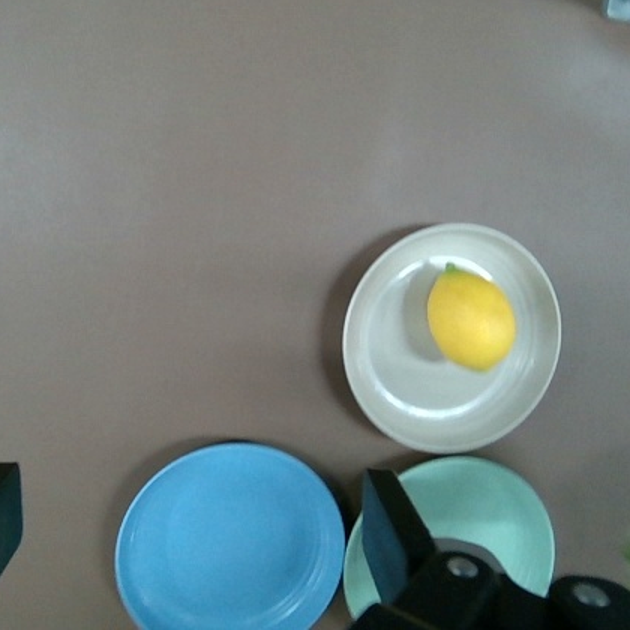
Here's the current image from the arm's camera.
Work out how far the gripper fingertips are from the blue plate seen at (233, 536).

approximately 38.6 cm

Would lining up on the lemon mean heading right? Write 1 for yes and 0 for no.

1

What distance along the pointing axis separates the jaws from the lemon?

approximately 29.4 cm

